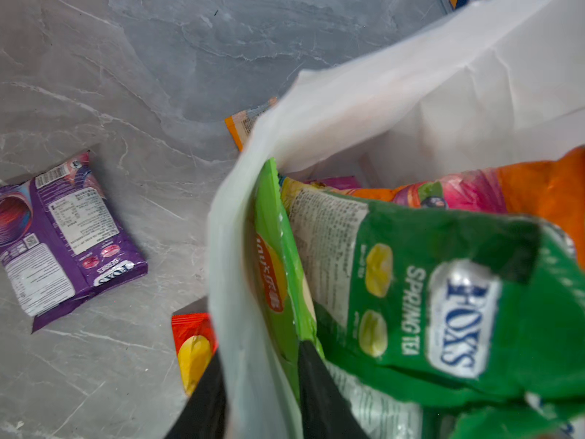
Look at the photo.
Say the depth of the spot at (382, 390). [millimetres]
Roughly 96 millimetres.
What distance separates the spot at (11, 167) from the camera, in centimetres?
It's 26.6 centimetres away.
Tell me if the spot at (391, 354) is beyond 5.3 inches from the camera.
No
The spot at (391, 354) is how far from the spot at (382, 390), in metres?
Best guess: 0.015 metres.
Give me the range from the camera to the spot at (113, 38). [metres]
Depth: 0.314 metres.
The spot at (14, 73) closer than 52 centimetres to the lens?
Yes
